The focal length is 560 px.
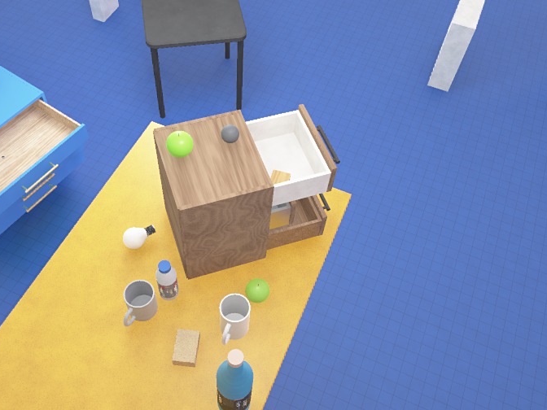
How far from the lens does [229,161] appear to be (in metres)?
1.277

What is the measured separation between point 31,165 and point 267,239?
110.3 cm

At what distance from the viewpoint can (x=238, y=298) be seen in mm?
1343

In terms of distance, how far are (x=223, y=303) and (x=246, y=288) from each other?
10.3 centimetres

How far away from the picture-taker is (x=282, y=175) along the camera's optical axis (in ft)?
4.392

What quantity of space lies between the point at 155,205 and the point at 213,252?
293 mm

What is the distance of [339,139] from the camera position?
108.03 inches

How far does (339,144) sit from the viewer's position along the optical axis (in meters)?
2.726

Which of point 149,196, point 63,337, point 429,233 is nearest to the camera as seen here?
point 63,337

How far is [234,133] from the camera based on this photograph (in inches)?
50.27

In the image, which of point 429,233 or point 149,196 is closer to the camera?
point 149,196

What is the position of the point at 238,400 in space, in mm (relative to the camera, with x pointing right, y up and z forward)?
(-73, -403, 1158)

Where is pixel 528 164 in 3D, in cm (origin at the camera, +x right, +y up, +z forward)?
(121.2, 19.2, 273.3)

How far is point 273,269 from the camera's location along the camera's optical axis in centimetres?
149.5

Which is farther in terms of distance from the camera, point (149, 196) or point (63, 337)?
point (149, 196)

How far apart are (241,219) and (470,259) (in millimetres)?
1444

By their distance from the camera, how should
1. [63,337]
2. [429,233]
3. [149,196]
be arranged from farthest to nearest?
[429,233]
[149,196]
[63,337]

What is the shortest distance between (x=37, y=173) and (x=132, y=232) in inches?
28.88

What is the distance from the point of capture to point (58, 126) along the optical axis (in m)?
2.167

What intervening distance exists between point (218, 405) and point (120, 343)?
0.286 meters

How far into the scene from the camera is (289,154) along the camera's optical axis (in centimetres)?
143.3

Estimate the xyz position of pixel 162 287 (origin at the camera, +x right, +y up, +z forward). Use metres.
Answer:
(-0.271, -0.202, 1.365)
